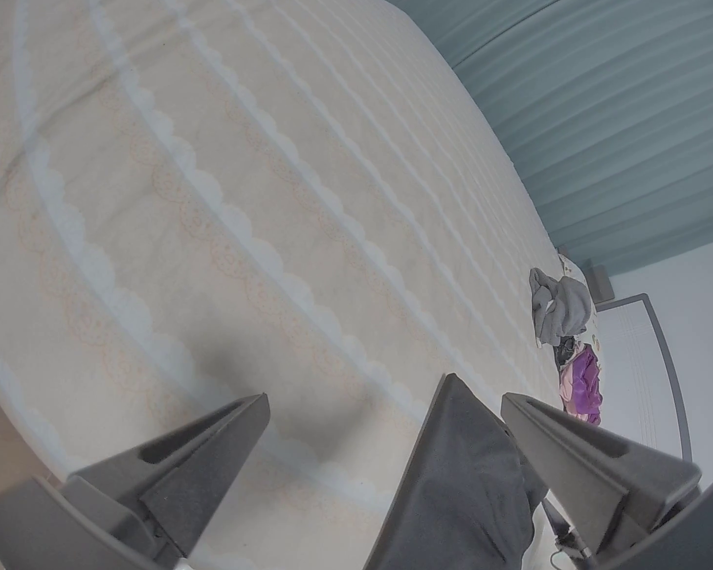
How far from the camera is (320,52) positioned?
251 millimetres

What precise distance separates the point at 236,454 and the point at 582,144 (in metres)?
1.754

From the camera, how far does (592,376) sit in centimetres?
48.1

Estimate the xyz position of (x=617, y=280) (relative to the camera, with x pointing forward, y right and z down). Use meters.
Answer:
(1.176, 1.744, -0.019)

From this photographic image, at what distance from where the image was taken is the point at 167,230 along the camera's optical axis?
0.392 ft

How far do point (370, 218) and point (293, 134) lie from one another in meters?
0.099

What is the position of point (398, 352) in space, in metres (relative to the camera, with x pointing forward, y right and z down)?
(0.201, 0.034, 0.055)

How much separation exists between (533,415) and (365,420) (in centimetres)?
12.2

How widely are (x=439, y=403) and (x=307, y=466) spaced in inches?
4.91

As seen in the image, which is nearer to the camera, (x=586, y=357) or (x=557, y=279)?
(x=586, y=357)

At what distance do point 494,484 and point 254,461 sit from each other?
0.261 metres

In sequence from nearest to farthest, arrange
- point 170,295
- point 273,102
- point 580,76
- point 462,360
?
point 170,295
point 273,102
point 462,360
point 580,76

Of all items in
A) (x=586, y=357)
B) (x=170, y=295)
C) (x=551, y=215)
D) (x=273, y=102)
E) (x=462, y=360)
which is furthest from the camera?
(x=551, y=215)

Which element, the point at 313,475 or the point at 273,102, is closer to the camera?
the point at 313,475

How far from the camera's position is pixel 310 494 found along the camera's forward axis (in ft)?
0.408

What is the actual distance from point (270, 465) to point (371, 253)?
167 mm

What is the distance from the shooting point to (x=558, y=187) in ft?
3.833

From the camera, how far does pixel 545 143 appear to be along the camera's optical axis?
1.069 metres

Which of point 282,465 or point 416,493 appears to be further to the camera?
point 416,493

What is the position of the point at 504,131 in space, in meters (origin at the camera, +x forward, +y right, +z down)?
(1.157, 0.834, -0.890)

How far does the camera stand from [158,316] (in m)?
0.108

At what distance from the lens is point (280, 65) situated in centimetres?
20.3

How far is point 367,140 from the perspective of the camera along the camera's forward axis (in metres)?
0.257
